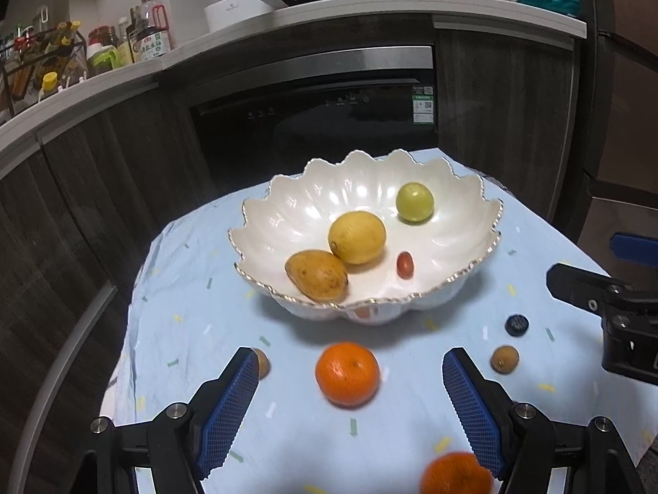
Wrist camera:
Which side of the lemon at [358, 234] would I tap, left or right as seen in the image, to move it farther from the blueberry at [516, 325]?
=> Right
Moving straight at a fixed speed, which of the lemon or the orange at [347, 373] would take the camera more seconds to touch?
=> The lemon
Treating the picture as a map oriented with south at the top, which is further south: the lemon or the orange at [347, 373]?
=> The lemon
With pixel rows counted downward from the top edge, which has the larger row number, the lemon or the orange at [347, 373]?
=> The orange
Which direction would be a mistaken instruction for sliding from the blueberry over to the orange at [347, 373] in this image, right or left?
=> Right
